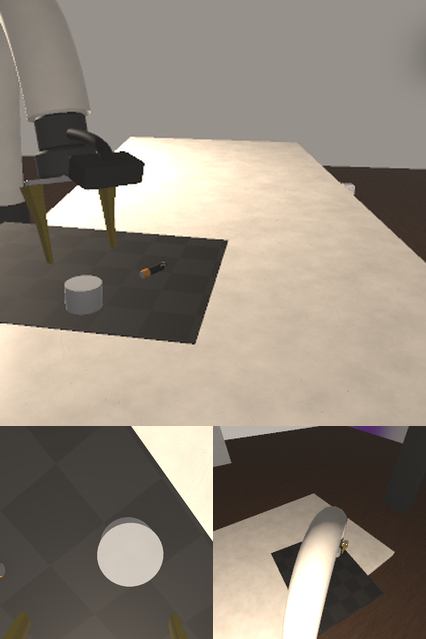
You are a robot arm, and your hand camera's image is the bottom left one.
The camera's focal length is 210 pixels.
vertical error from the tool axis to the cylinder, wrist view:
3 cm up
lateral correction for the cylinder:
2 cm to the right
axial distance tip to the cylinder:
3 cm
